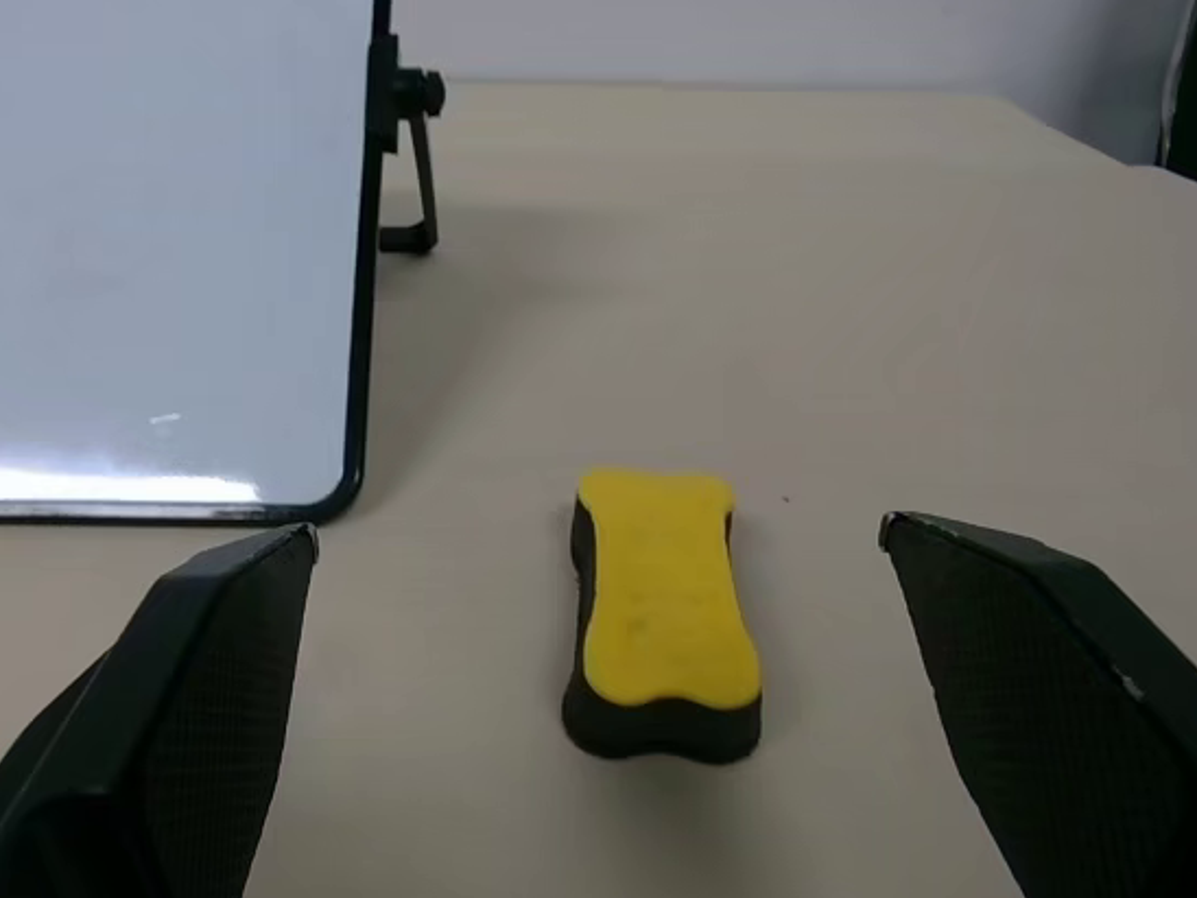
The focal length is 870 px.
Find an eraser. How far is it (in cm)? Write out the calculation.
Location: (665, 674)
Edges: (580, 612), (744, 620)
Size in pixels = √((744 − 580)² + (620 − 612)²) = 164 px
Physical size ≈ 3.4 cm
Depth = focal length × physical size / size in pixels = 870 × 3.4 / 164 = 18.0 cm
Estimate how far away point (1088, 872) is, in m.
0.067
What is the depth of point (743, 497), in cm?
24.1
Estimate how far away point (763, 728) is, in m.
0.181
